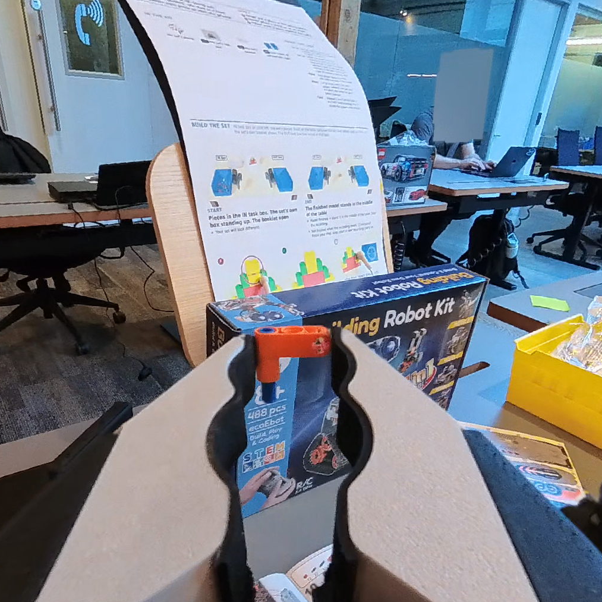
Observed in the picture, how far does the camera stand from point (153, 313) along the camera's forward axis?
2729 mm

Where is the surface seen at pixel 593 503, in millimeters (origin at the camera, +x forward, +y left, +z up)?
(301, -195, -137)

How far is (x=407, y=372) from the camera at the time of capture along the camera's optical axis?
0.53 meters

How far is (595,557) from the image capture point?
65 mm

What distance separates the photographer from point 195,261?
0.48 m

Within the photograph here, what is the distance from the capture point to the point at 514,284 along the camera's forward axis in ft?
12.29

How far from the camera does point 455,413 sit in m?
0.69

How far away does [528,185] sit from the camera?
9.891 feet

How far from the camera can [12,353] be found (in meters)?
2.18

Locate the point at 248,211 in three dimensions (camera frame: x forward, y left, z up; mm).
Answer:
(521, 54, 85)

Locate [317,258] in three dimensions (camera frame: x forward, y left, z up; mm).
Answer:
(588, -21, 43)

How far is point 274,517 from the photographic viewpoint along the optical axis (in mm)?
473
